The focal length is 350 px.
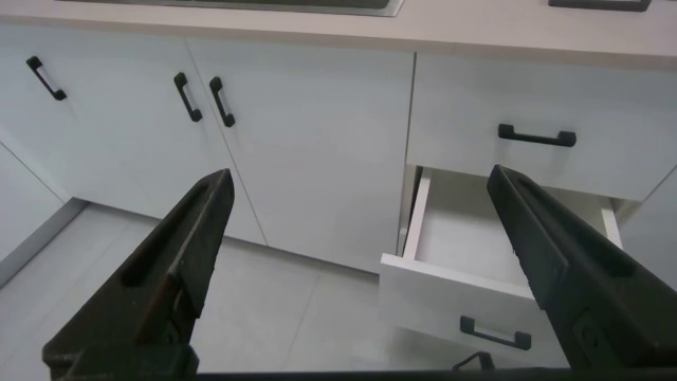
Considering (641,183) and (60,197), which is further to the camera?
(60,197)

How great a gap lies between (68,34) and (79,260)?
0.82m

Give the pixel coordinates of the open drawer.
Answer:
[464, 264]

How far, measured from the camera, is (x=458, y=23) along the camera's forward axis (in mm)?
486

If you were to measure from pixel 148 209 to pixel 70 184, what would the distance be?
291 millimetres

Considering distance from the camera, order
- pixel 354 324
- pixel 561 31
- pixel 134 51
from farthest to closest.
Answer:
1. pixel 354 324
2. pixel 134 51
3. pixel 561 31

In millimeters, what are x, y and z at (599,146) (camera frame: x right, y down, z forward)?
(384, -67, 496)

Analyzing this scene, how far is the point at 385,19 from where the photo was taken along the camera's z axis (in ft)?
1.67

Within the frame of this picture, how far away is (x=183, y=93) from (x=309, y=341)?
0.69 m

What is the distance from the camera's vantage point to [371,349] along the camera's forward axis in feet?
3.01

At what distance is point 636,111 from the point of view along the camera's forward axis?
1.466 feet

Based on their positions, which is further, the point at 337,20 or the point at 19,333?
the point at 19,333

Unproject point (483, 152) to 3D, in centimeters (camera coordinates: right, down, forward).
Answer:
(24.4, -6.5, 56.5)

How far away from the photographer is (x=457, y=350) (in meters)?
0.90

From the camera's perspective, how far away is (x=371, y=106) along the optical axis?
0.56m

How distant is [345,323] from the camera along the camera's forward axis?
0.97 meters

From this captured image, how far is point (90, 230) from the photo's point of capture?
4.070ft

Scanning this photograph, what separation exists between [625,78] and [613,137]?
9.3 cm
